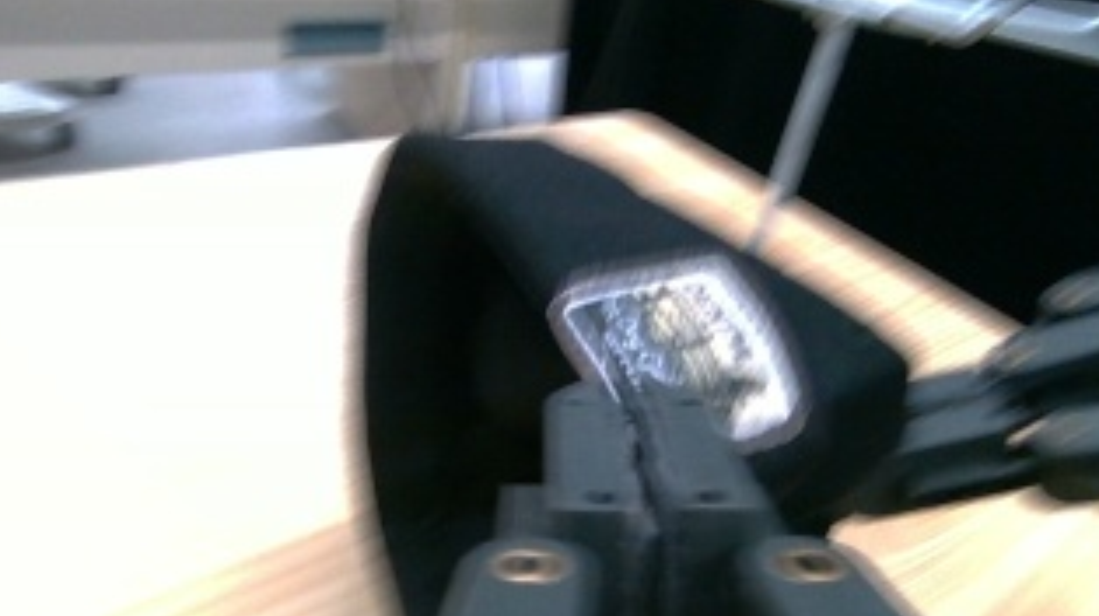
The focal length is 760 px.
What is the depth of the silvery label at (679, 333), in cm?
13.4
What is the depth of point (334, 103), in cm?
204.5
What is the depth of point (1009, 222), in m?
1.062
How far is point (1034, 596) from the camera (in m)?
0.329
